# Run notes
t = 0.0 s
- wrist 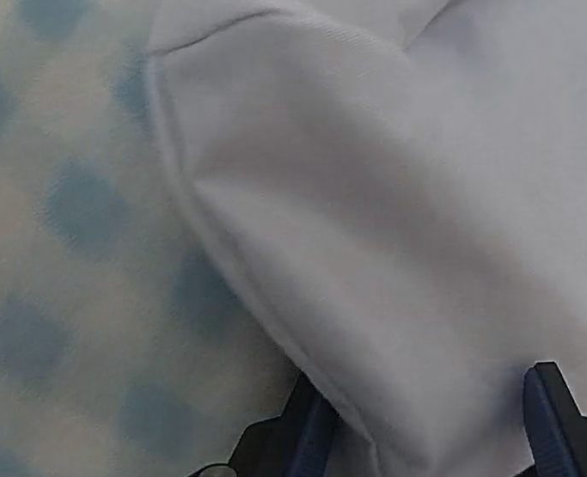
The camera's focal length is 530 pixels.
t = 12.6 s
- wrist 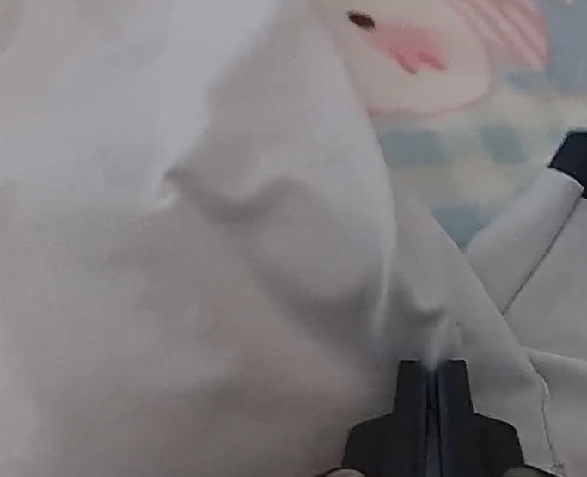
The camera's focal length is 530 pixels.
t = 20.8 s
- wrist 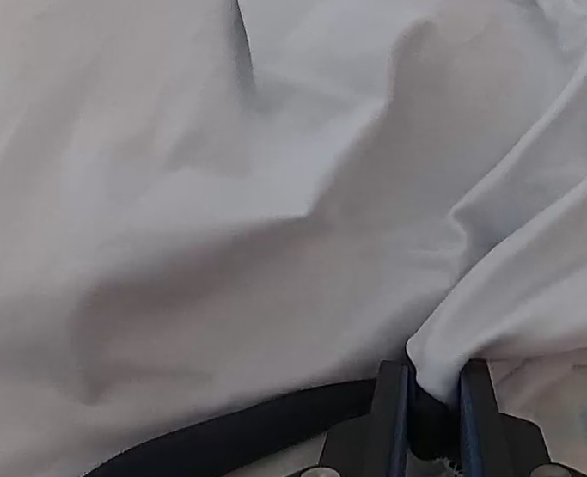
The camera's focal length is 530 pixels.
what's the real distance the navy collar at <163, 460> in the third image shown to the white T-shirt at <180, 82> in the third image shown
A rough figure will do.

4 in.

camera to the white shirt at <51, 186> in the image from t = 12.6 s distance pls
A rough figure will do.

5 in.

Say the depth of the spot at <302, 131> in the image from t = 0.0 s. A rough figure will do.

4 in.

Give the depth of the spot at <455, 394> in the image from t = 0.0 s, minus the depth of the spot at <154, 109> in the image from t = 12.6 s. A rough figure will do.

-2 in.

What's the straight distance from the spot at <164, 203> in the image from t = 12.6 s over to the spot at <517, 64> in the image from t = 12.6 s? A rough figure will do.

6 in.

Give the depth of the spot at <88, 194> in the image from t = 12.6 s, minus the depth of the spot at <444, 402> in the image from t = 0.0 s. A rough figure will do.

1 in.

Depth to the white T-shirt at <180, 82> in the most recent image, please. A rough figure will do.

5 in.

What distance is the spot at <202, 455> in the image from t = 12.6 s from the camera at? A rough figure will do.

4 in.

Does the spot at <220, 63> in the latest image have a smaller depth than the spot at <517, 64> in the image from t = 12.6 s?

Yes.

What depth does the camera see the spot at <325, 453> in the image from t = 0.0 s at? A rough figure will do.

4 in.

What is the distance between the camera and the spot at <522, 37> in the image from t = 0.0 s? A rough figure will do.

6 in.

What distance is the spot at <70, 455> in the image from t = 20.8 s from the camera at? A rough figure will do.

4 in.

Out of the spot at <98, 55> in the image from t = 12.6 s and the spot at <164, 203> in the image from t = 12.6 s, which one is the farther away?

The spot at <98, 55> in the image from t = 12.6 s.

